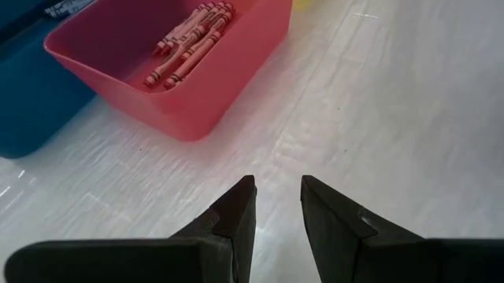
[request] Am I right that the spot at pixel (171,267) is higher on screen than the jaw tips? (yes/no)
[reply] no
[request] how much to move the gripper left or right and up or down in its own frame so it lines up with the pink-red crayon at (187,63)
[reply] left: 7.4 centimetres, then up: 4.6 centimetres
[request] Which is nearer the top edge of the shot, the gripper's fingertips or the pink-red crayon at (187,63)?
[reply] the pink-red crayon at (187,63)
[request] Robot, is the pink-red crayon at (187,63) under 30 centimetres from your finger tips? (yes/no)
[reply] yes
